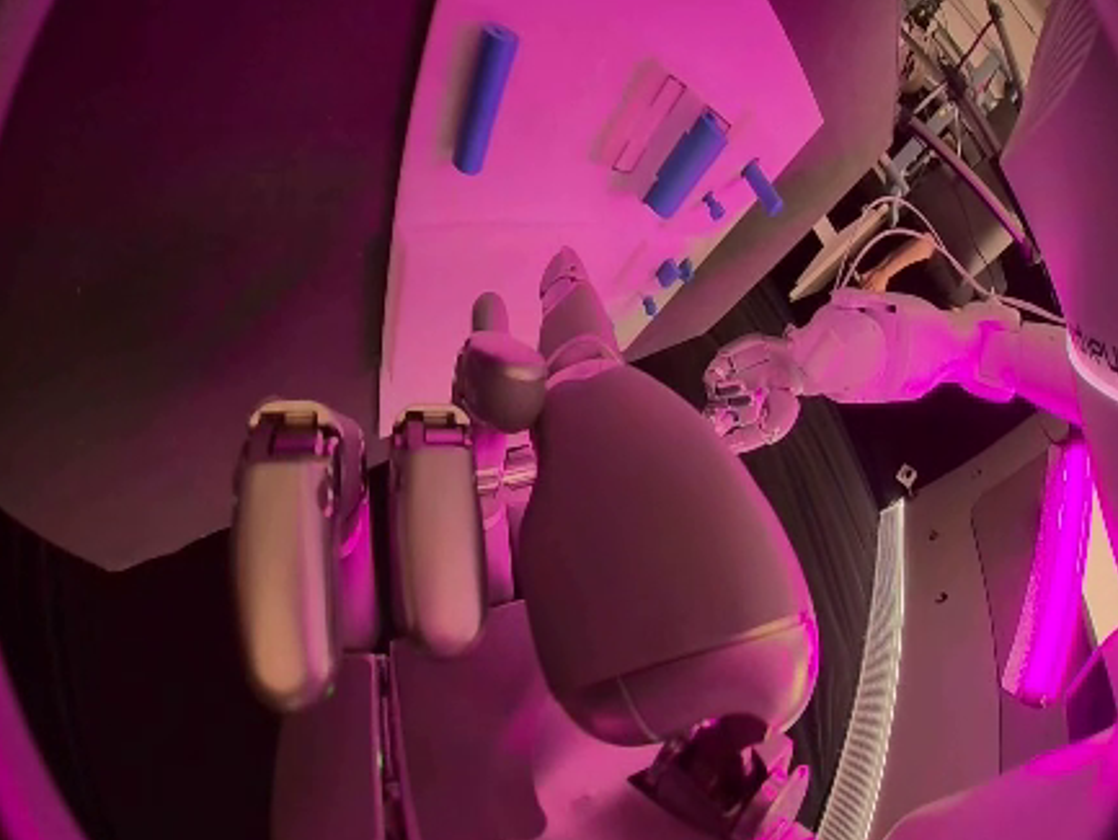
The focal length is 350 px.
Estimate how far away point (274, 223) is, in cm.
11.0
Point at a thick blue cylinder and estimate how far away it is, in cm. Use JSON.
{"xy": [497, 50], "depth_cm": 9.7}
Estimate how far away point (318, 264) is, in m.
0.140
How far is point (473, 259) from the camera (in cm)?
20.2
